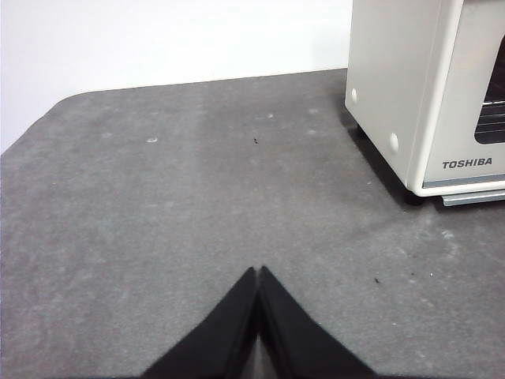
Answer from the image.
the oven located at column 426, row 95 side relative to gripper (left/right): right
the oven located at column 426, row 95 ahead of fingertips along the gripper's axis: 16.9cm
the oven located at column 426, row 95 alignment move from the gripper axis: right 12.3cm and up 4.3cm
